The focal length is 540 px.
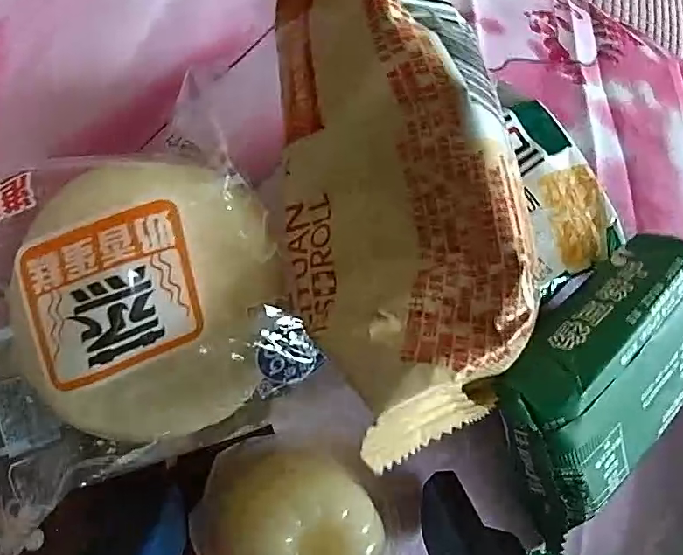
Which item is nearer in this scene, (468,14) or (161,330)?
(161,330)

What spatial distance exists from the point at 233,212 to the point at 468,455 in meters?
0.084

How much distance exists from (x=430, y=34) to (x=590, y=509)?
0.109 metres

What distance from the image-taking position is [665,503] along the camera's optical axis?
136 millimetres

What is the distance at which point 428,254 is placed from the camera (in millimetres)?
80

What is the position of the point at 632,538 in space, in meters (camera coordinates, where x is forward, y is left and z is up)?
(0.129, -0.089, -0.074)

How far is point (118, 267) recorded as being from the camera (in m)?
0.079

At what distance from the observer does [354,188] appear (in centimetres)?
8.7

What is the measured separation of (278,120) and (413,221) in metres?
0.083

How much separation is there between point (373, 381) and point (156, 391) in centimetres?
3.8

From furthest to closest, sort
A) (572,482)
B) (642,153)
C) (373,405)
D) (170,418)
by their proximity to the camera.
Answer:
(642,153) > (572,482) > (170,418) > (373,405)

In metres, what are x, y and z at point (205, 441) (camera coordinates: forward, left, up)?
(0.110, 0.029, -0.035)

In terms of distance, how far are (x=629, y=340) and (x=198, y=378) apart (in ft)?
0.303

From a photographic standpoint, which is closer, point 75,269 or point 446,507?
point 75,269

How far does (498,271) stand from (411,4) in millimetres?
47

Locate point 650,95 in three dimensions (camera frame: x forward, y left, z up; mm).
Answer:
(208, -141, 87)

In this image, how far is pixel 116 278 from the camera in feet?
0.259

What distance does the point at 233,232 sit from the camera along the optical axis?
8.9cm

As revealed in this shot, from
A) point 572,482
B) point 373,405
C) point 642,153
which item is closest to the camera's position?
point 373,405

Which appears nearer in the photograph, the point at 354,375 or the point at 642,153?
the point at 354,375

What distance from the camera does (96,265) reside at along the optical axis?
78 mm

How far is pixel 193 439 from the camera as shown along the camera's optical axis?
0.105m

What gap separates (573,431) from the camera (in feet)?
0.340
